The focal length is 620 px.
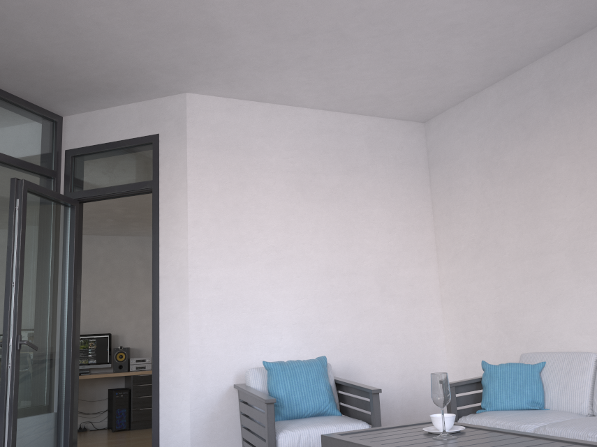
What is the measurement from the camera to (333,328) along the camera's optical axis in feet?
16.5

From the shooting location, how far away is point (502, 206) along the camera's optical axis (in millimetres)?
4865

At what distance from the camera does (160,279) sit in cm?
471

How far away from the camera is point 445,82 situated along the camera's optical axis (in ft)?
16.1

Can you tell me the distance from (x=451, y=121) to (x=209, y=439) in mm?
3321

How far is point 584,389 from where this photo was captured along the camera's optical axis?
3790 millimetres

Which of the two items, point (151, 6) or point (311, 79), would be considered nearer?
point (151, 6)

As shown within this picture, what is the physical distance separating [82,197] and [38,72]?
1078mm

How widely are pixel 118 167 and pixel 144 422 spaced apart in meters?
4.61

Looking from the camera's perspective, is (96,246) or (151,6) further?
(96,246)

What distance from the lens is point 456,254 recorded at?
5363 millimetres

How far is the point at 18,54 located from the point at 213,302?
2.18 metres

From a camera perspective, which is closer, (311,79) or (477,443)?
(477,443)

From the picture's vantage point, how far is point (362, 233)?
5.33 meters

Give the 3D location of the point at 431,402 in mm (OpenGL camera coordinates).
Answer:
(1140, -1525, -5293)

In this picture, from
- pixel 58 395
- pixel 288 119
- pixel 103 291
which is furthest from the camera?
pixel 103 291

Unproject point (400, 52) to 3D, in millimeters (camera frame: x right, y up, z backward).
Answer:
(725, 1217, -4353)

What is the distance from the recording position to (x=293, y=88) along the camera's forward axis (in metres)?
4.91

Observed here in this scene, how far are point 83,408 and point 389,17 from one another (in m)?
7.06

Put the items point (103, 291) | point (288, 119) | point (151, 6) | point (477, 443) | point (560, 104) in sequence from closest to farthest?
1. point (477, 443)
2. point (151, 6)
3. point (560, 104)
4. point (288, 119)
5. point (103, 291)

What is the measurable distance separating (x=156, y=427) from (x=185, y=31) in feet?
9.10

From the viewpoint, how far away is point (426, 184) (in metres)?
5.72

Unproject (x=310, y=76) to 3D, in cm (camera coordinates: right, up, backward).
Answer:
(9, 112, -469)
